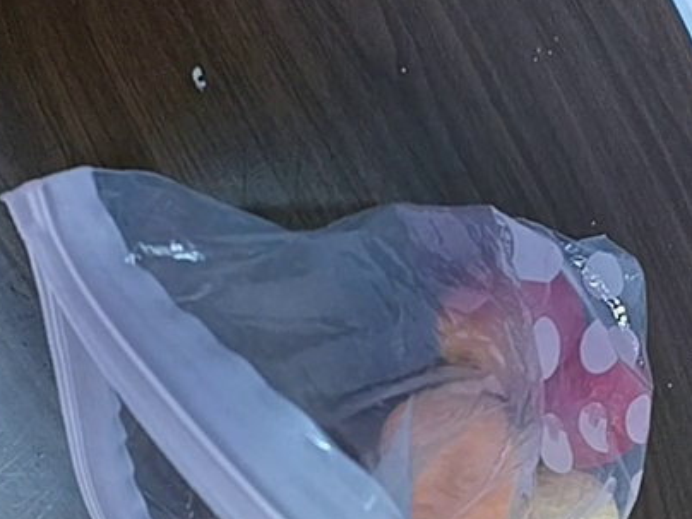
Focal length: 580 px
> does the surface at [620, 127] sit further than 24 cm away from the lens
yes
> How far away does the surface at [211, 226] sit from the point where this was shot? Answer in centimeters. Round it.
~27 cm
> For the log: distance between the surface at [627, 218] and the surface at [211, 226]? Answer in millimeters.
~257 mm
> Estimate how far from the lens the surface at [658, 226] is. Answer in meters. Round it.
~0.35 m
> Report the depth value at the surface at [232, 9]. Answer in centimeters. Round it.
~27 cm
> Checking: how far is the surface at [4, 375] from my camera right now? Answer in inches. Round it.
~10 in
